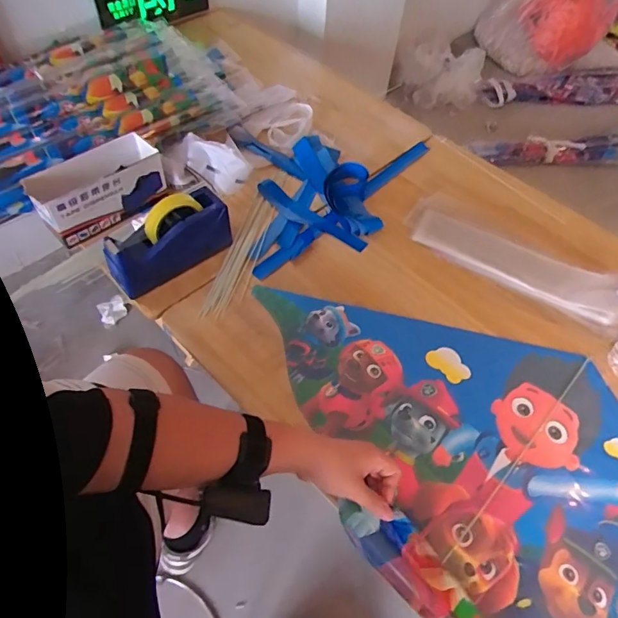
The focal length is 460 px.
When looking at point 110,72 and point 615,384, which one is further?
point 110,72

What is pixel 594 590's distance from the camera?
1.833ft

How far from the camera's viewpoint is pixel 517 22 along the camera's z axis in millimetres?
2047

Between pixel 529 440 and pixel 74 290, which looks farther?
pixel 74 290

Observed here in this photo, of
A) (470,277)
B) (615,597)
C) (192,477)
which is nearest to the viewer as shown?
(192,477)

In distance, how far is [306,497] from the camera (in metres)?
1.007

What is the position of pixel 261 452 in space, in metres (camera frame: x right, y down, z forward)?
(-0.051, 0.152, 0.492)

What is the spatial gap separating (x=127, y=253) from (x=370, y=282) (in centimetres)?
40.2

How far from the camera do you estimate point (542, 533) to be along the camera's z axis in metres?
0.594

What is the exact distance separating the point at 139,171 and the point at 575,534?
84.1 centimetres

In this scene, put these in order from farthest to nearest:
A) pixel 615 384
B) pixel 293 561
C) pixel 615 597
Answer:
1. pixel 293 561
2. pixel 615 384
3. pixel 615 597

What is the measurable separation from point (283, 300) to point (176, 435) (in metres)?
0.361

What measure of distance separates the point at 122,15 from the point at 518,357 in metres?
1.149

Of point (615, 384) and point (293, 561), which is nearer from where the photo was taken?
point (615, 384)

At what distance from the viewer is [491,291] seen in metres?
0.821

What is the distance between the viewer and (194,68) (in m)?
1.032

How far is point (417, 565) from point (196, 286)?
52.0cm

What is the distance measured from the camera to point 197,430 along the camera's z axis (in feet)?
1.505

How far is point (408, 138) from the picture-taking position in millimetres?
1026

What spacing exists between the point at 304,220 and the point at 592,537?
2.150ft

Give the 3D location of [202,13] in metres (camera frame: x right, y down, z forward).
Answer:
(-0.283, -0.788, 1.237)

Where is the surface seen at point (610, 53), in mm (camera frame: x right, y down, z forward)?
(1435, -1216, 2210)

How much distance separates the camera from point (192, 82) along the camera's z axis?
948 millimetres
